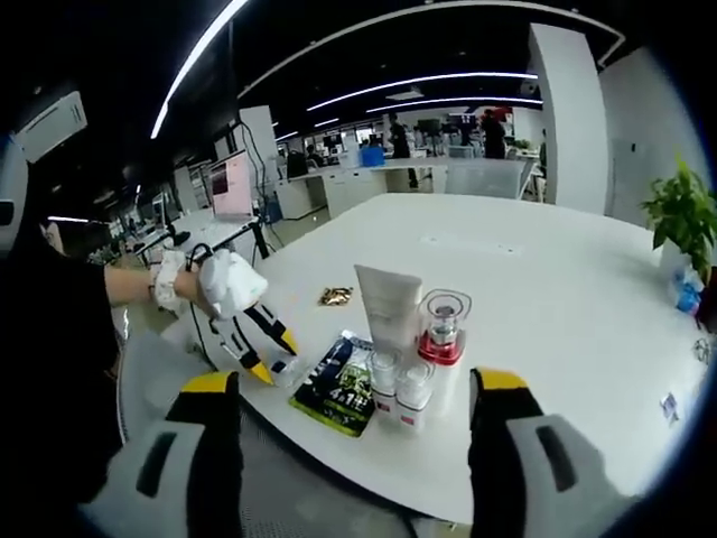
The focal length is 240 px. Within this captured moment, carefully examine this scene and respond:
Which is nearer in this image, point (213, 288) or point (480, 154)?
point (213, 288)

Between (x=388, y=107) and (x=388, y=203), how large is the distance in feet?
16.19

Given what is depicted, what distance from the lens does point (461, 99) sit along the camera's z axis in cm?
379.9

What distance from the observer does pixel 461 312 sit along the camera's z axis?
159mm

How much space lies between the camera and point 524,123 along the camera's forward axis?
10.202ft

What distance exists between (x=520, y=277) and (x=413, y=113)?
5.48 meters

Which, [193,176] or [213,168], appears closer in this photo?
[213,168]

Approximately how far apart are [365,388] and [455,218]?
69.2 centimetres

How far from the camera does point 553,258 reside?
44.1cm

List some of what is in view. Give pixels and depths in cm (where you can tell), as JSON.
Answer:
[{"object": "red collar", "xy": [444, 325], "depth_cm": 16.4}, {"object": "upright white tube", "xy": [390, 305], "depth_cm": 18.8}, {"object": "sachet pack", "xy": [340, 387], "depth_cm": 28.9}, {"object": "gold packet", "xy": [334, 296], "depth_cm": 49.2}, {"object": "potted plant", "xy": [683, 213]}]

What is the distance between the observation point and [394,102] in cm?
443.1

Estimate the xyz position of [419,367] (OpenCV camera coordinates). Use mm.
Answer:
(52, 80, 173)

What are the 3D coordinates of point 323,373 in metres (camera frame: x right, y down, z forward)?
(-0.046, 0.154, 0.316)

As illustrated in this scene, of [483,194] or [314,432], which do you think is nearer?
[314,432]

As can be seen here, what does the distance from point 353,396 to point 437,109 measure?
18.663 ft

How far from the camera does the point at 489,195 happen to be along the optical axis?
1.01m

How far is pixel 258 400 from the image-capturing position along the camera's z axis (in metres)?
0.28

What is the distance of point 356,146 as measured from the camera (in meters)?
2.85
